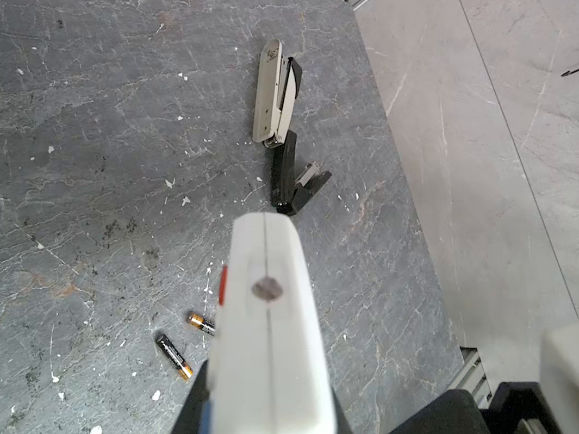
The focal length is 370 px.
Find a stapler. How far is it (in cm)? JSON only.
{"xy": [279, 87], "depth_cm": 50.9}
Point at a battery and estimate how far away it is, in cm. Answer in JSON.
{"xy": [162, 341], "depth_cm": 32.5}
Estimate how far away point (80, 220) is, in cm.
31.8
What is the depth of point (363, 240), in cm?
57.7
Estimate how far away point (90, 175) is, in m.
0.333
